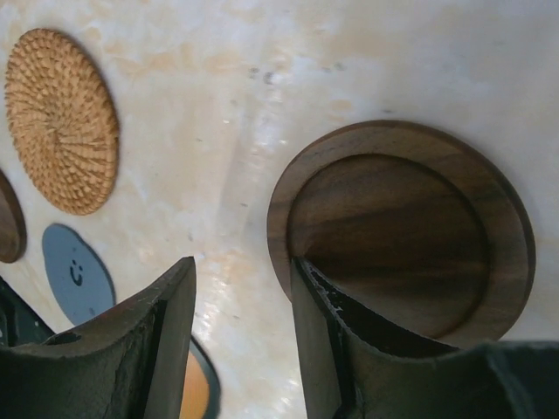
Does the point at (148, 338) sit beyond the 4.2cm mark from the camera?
Yes

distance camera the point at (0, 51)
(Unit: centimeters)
23.0cm

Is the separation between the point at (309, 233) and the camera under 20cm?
Yes

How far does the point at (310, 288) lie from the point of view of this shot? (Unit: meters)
0.107m

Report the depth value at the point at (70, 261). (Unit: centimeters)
25.5cm

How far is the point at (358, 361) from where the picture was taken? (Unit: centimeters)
6.1cm

